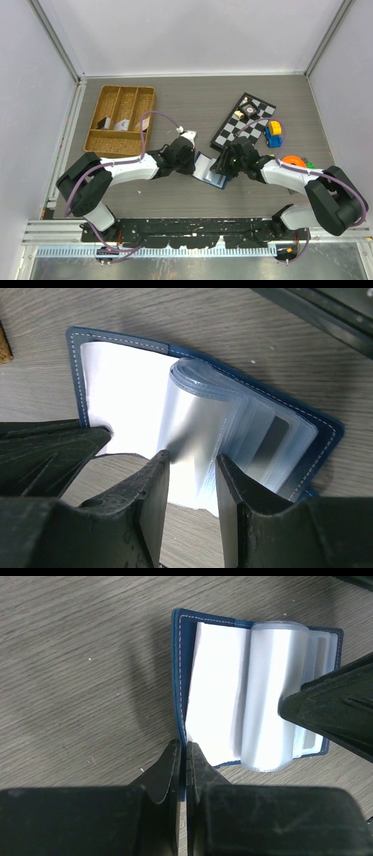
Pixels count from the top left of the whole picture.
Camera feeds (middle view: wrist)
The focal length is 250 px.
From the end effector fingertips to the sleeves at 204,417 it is 2.9 cm.
